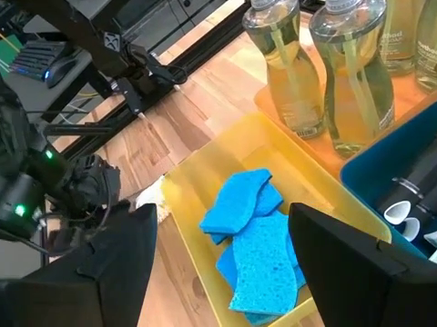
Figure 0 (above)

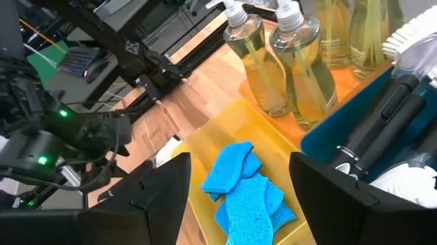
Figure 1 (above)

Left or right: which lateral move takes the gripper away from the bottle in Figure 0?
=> left
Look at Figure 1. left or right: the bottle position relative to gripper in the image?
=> right
